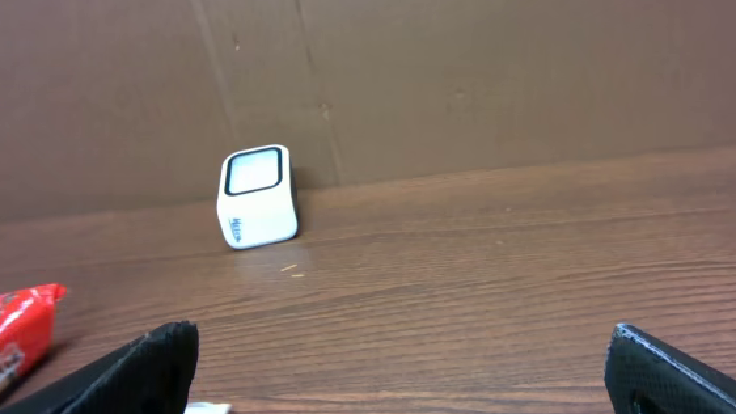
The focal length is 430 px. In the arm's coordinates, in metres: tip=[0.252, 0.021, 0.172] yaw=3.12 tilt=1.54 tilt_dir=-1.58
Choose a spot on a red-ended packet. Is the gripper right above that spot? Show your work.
Red-ended packet: at (18, 312)
Going straight down, the gripper lands: below the image
Offset right in the image ≈ -0.353 m
Offset up in the image ≈ 0.205 m
Image right, in the arm's axes = (cos(yaw), sin(yaw)) = (cos(3.12), sin(3.12)) = (-1.000, 0.022)
Image up, in the arm's axes = (-sin(yaw), cos(yaw)) = (-0.022, -1.000)
Move = offset right * image right + offset up * image up = -0.353 * (-1.000, 0.022) + 0.205 * (-0.022, -1.000) = (0.348, -0.213) m
Target = tip + move = (0.252, 0.021) + (0.348, -0.213) = (0.600, -0.192) m
Length of the move = sqrt(0.348^2 + (-0.213)^2) = 0.408 m
Lined up (within 0.02 m)? 0.408 >= 0.02, so no
